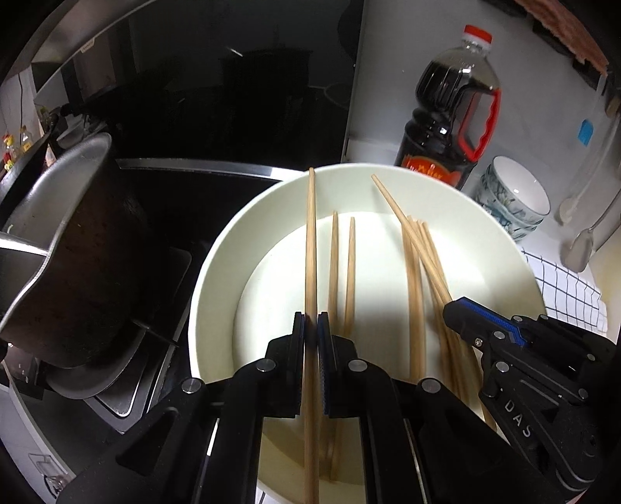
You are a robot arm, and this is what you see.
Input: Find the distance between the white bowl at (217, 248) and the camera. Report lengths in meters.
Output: 0.147 m, roughly.
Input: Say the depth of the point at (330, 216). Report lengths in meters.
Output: I'd estimate 0.240 m.
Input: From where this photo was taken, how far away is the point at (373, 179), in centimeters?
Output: 21.6 cm, roughly.
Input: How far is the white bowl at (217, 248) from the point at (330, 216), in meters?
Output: Somewhere around 0.129 m.
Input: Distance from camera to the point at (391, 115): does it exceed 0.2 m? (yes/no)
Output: Yes.
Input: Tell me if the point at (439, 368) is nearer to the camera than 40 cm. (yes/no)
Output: Yes.
